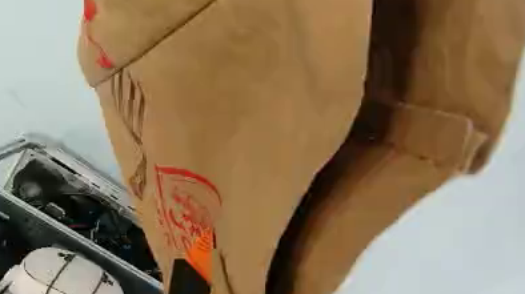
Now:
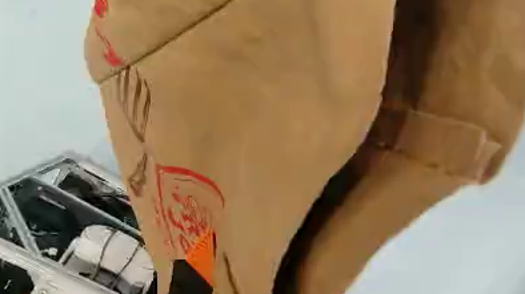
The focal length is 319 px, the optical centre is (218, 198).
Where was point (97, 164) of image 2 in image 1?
[71, 151]
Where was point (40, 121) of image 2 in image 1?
[3, 90]
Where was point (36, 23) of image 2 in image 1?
out of view
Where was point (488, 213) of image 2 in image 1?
[520, 250]
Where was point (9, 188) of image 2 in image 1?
out of view
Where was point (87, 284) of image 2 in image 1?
out of view
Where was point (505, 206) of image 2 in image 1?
out of view
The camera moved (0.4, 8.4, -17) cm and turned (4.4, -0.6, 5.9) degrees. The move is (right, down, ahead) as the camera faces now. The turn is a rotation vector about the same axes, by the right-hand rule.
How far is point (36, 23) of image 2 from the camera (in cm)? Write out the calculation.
Same point in image 1: out of view, so can't triangulate
Depth: about 86.4 cm
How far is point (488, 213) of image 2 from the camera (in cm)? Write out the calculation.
Same point in image 1: (520, 250)
Lens distortion: too large to triangulate
Depth: about 111.5 cm
